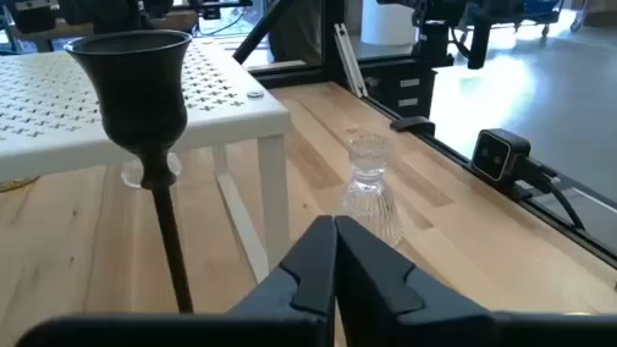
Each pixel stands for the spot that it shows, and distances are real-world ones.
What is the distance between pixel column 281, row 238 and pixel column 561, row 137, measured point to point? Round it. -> A string stretched from pixel column 281, row 238 to pixel column 561, row 137 would measure 269 centimeters.
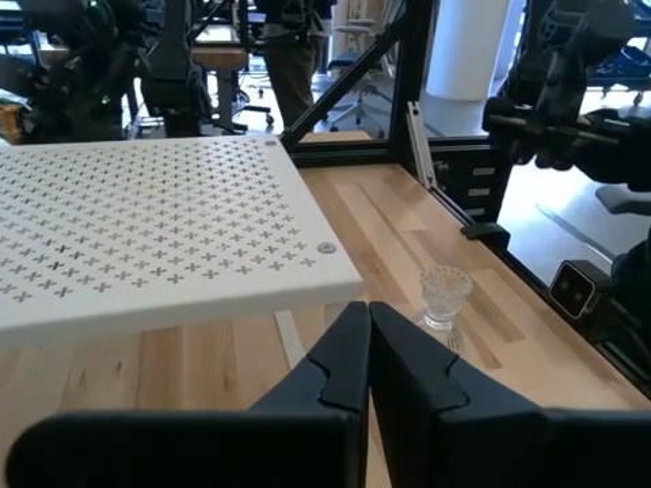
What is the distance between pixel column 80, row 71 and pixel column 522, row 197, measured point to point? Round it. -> A string stretched from pixel column 80, row 71 to pixel column 522, row 197 would measure 277 centimeters.
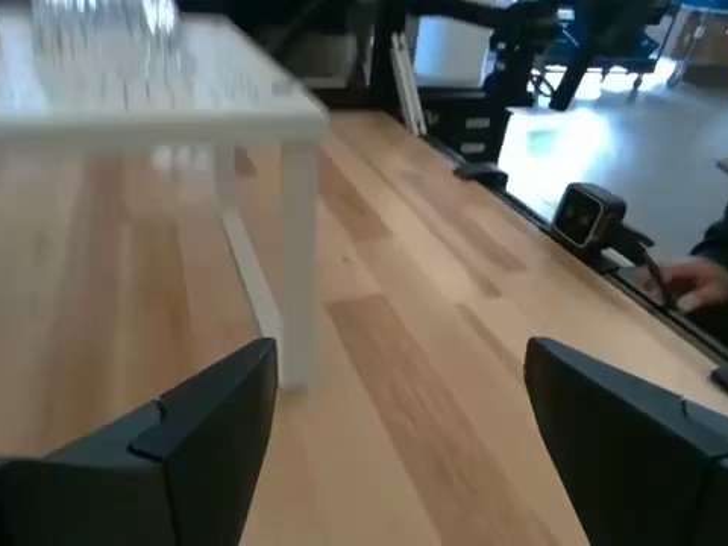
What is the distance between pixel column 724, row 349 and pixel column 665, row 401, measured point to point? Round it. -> A string stretched from pixel column 724, row 349 to pixel column 665, row 401 would measure 35 centimeters.
